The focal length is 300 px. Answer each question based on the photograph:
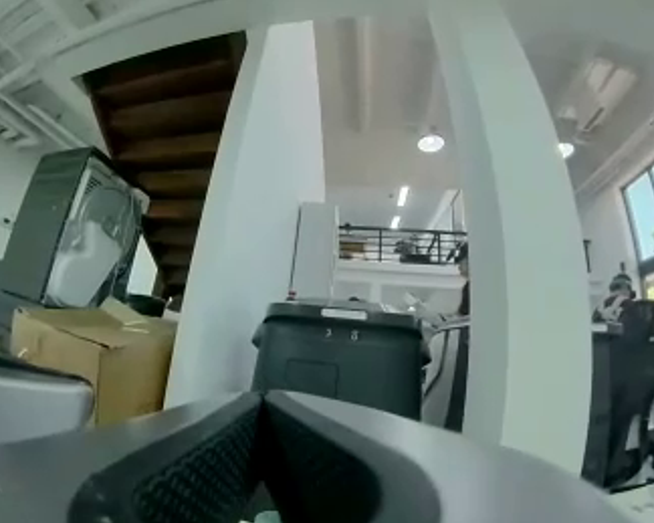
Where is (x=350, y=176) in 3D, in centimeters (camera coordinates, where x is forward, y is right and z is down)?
(548.5, 44.6, -153.4)

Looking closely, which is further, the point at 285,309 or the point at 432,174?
the point at 432,174

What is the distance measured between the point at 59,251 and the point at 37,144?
1998 millimetres

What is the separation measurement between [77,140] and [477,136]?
120.40 inches

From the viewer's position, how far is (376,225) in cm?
642.7

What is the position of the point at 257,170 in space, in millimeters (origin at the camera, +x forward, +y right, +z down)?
(1253, -293, -394)

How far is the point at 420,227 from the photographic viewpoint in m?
6.414

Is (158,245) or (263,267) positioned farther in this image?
(158,245)

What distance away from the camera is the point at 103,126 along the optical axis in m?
1.799

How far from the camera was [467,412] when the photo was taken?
75.6 cm

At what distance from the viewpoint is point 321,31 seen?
9.338 feet

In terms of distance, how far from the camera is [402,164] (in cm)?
537.9

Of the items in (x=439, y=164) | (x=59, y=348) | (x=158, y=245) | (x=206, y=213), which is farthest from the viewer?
(x=439, y=164)

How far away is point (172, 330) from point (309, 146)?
6.572 ft

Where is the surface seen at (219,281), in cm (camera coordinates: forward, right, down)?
(96.0, -35.3, 7.0)

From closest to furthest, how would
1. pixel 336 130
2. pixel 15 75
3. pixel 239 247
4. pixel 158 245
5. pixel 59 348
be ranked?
pixel 59 348, pixel 239 247, pixel 15 75, pixel 158 245, pixel 336 130

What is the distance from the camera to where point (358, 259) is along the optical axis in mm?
5861

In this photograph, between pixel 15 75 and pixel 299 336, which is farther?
pixel 15 75

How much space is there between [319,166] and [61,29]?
263.3cm

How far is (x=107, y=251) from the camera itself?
1394 millimetres

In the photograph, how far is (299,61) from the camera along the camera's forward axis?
6.385 feet

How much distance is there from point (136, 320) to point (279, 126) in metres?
1.211

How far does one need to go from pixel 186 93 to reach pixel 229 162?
1177 millimetres
